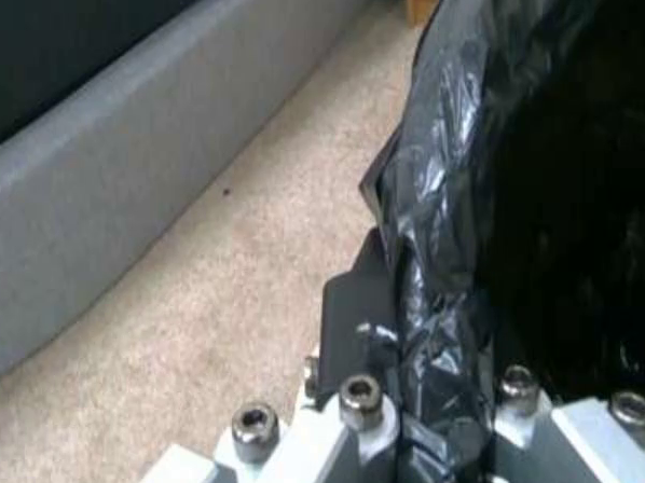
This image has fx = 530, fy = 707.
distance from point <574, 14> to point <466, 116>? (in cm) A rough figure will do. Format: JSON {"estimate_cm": 3}
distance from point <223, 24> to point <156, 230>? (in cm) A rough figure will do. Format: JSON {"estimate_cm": 22}
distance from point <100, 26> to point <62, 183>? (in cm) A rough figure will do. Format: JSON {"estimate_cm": 13}
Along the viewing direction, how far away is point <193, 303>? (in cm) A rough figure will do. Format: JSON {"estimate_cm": 65}
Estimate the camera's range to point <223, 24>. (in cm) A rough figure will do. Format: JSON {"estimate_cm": 68}
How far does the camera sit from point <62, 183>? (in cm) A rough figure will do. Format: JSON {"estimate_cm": 57}
